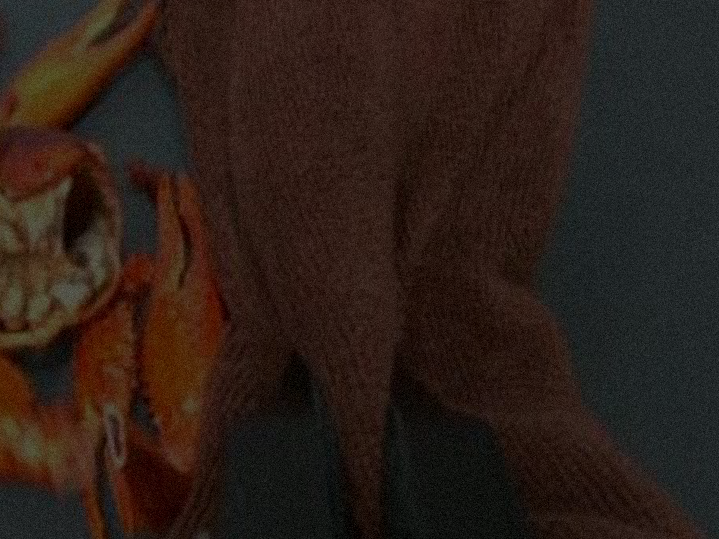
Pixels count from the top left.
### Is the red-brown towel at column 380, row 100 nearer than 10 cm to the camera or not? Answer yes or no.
no

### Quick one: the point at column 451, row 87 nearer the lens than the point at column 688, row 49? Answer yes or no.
yes

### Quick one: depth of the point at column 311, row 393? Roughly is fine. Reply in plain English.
Along the camera's viewing axis, the point at column 311, row 393 is 12 cm out.

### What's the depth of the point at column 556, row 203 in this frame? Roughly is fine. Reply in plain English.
The distance between the lens and the point at column 556, row 203 is 16 cm.

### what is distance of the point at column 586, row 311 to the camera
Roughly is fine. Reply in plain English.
The range from the camera to the point at column 586, row 311 is 16 cm.

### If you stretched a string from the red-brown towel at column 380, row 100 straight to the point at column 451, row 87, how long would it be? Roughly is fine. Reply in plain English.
Going straight from the red-brown towel at column 380, row 100 to the point at column 451, row 87 covers 2 cm.

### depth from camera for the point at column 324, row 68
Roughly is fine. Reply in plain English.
The camera's distance to the point at column 324, row 68 comes out to 16 cm.

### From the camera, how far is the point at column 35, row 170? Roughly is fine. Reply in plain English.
In camera coordinates, the point at column 35, row 170 has a depth of 16 cm.

